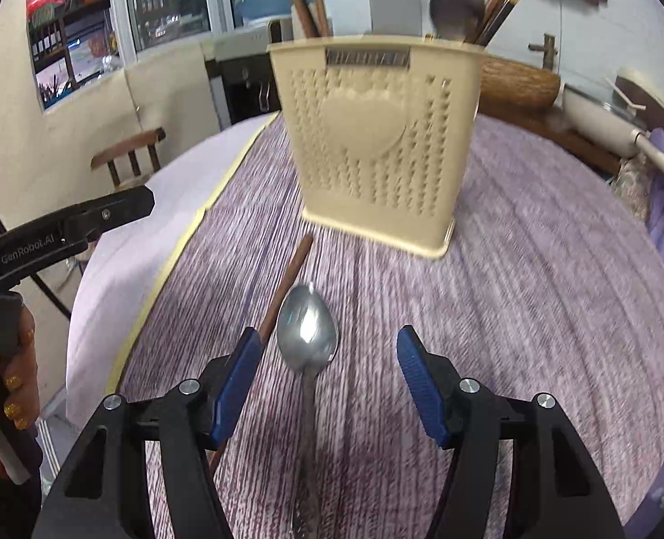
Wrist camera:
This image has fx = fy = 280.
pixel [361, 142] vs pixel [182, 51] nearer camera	pixel [361, 142]
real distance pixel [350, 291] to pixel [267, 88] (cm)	82
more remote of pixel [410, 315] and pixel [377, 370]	pixel [410, 315]
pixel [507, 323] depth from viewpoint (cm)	16
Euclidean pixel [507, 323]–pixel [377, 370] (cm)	10
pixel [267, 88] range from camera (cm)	73
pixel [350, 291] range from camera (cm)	19
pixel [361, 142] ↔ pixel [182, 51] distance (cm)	97
